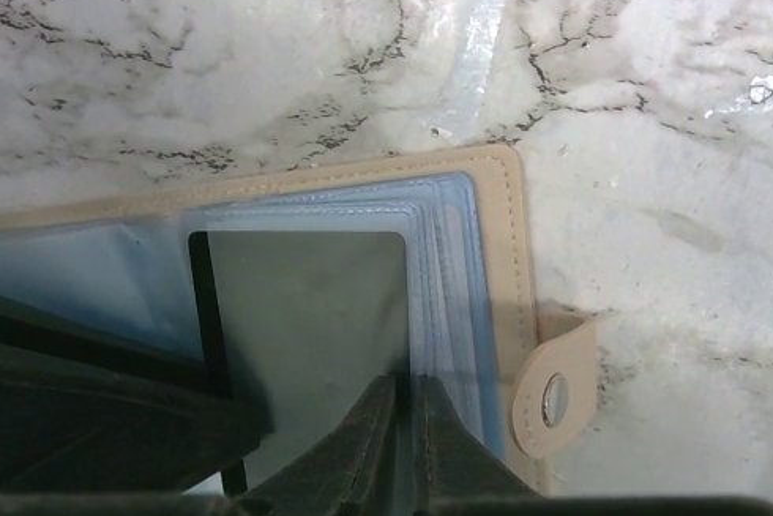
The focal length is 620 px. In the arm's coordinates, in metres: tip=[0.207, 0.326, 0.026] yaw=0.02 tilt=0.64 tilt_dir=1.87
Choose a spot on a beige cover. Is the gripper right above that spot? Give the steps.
Beige cover: pixel (529, 366)
Spot straight below the gripper: (420, 372)
Error right in the image ≈ 0.029 m
Error up in the image ≈ 0.012 m
Image right, in the arm's axes = (cos(yaw), sin(yaw)) = (cos(0.02), sin(0.02)) = (1.000, 0.020)
Image up, in the arm's axes = (-sin(yaw), cos(yaw)) = (-0.020, 1.000)
Move = error right × image right + error up × image up = 0.029 × (1.000, 0.020) + 0.012 × (-0.020, 1.000) = (0.029, 0.013) m
Goal = tip + move = (0.207, 0.326) + (0.029, 0.013) = (0.236, 0.339) m
Length of the move = √(0.029² + 0.013²) = 0.032 m
Lined up (within 0.02 m)? 0.032 ≥ 0.02, so no
